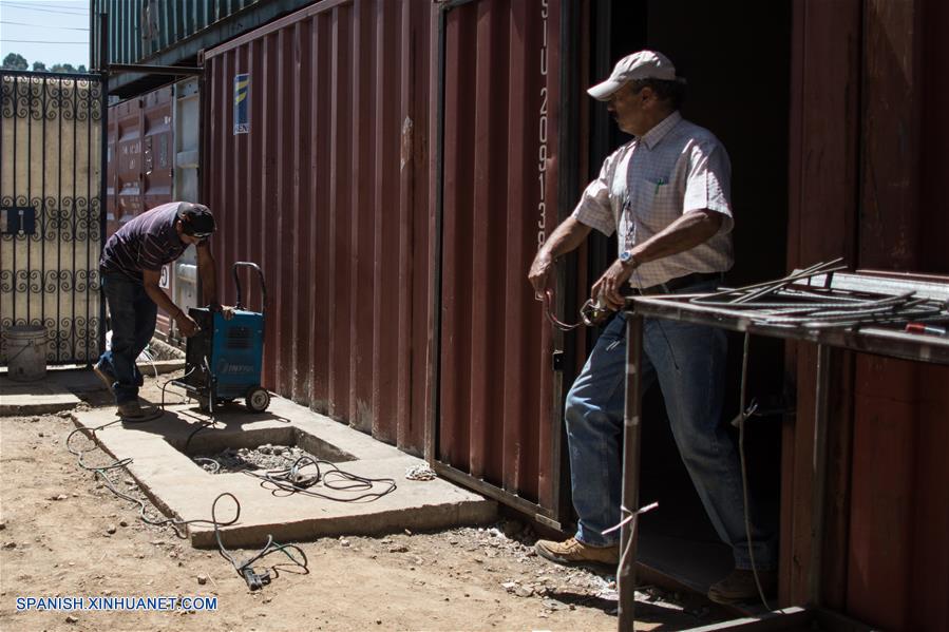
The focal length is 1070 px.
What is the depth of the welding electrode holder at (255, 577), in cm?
448.0
